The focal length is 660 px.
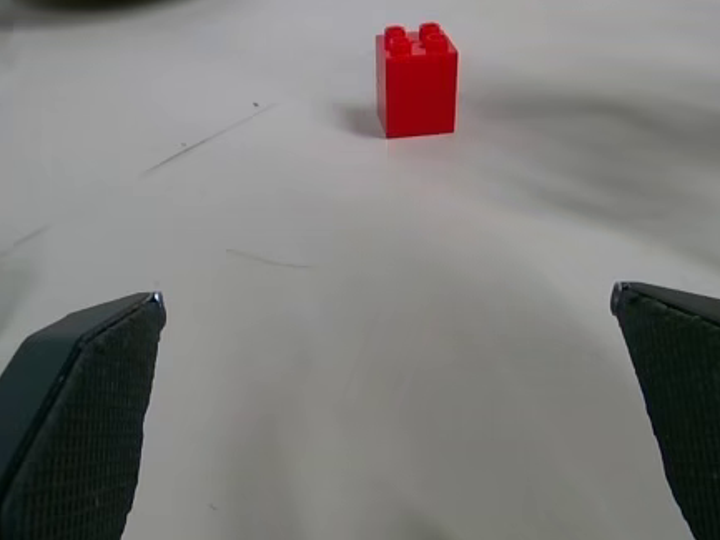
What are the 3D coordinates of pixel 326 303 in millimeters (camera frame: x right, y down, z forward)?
(-11, 11, 208)

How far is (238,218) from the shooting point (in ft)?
0.822

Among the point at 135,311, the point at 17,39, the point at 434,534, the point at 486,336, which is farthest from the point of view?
the point at 17,39

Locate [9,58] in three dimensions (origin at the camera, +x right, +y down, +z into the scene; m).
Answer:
(-0.228, -0.138, 0.413)

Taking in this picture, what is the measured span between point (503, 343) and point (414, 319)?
0.027 metres

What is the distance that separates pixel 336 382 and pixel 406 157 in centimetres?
13.3

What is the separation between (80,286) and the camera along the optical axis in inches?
8.70

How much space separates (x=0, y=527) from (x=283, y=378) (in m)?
0.129

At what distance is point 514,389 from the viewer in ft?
0.582

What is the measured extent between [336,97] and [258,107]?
0.132 ft

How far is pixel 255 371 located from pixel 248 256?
5.7 centimetres

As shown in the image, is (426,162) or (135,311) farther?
(426,162)

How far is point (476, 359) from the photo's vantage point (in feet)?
0.612

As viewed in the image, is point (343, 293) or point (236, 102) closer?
point (343, 293)

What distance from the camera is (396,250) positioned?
230 millimetres

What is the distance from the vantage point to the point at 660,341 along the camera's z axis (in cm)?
9.2

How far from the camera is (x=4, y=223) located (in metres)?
0.255

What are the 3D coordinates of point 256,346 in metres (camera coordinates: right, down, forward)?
(-0.031, 0.023, 0.193)

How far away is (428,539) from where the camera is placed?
0.472 ft

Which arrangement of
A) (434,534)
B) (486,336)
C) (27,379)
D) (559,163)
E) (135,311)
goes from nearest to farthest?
(27,379) < (135,311) < (434,534) < (486,336) < (559,163)

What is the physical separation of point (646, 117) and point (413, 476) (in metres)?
0.222

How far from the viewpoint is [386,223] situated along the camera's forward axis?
9.56 inches

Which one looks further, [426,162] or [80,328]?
[426,162]
